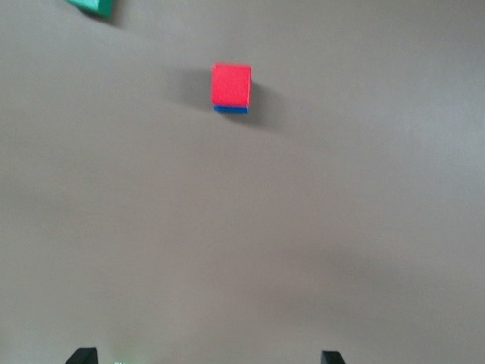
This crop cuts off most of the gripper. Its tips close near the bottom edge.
How far away along the pointing direction is the red block seen at <230, 78> from the gripper fingertips? -> 34.3 cm
Distance from the jaw tips to the blue block seen at <223, 109> along the approach axis? -> 40.2 cm
